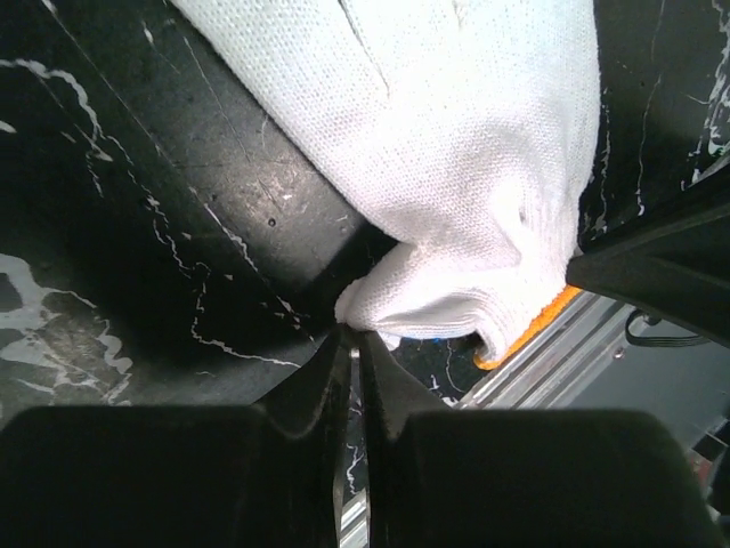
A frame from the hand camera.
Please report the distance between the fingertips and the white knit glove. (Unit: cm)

7.8 centimeters

